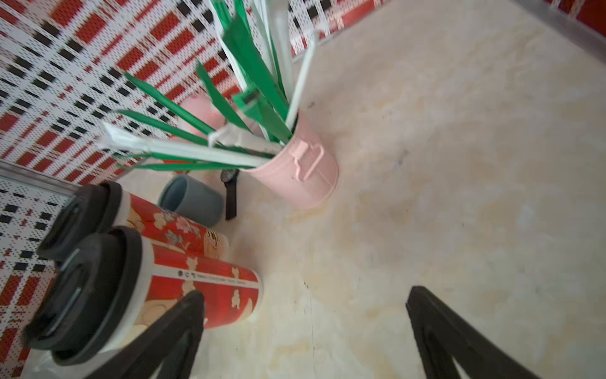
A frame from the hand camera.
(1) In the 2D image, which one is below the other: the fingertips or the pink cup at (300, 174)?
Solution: the fingertips
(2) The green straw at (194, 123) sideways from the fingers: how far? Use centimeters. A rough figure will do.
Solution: 12 centimeters left
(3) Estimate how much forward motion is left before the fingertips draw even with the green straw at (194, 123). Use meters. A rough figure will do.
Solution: 0.16 meters
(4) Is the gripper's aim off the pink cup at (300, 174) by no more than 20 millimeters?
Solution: yes
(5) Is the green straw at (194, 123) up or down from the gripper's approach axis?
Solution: up
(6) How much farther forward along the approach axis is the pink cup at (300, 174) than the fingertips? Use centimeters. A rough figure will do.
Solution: 15 centimeters
